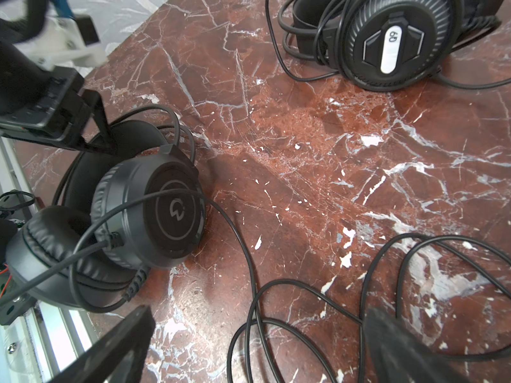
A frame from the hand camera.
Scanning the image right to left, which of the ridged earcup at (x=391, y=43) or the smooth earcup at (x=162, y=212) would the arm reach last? The smooth earcup
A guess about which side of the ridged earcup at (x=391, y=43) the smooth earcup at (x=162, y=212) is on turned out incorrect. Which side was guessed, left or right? Right
